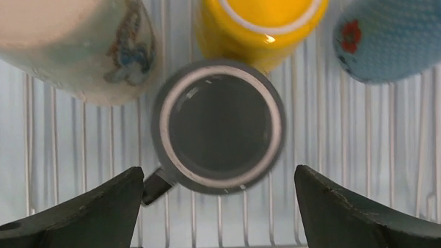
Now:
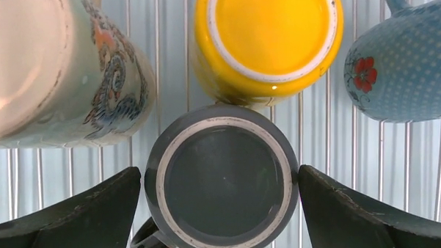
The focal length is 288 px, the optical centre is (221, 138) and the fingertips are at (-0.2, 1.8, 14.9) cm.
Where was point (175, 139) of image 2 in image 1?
[177, 83]
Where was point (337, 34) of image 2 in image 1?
out of view
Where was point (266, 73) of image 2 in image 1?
[263, 24]
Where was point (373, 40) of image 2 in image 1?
[357, 6]
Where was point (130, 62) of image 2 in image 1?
[143, 14]
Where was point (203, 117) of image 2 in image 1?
[202, 65]
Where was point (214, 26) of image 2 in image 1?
out of view
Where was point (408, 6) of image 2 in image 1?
out of view
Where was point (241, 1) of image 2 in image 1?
out of view
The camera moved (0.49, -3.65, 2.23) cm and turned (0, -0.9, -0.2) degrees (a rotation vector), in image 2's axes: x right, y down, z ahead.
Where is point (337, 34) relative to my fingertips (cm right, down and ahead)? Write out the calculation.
Same point in image 1: out of view, so can't triangulate
Depth: about 15.3 cm
Right of the camera = (x - centre x) * depth / focal length = (337 - 221) * 15.3 / 288 = 6.2 cm
Down from the camera = (y - centre y) * depth / focal length = (34 - 138) * 15.3 / 288 = -5.5 cm
From the fingertips = (right, down, depth) - fingertips = (6.2, -5.5, 15.3) - (-0.2, 1.8, 14.9) = (6.4, -7.3, 0.4) cm
Between the fingers? no
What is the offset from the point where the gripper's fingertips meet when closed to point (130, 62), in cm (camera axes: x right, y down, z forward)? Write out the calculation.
Same point in image 1: (143, 14)
Lens distortion: small
Without the rotation = (143, 14) rotated by (0, 0.9, 0.2) degrees = (148, 14)
Parallax in y = 14 - 62 = -48 px
Pixels from centre = 14 - 138 = -124 px
Depth = (focal length * move down - pixels from centre * move ahead) / parallax = (288 * (-3.65) - (-124) * 2.23) / (-48) = (-1051.2 - (-276.52)) / (-48) = -774.68 / (-48) = 16.1 cm
Right of the camera = (x - centre x) * depth / focal length = (130 - 221) * 16.1 / 288 = -5.1 cm
Down from the camera = (y - centre y) * depth / focal length = (62 - 138) * 16.1 / 288 = -4.2 cm
From the fingertips = (right, down, depth) - fingertips = (-5.1, -4.2, 16.1) - (-0.2, 1.8, 14.9) = (-4.9, -6.0, 1.2) cm
Between the fingers? no
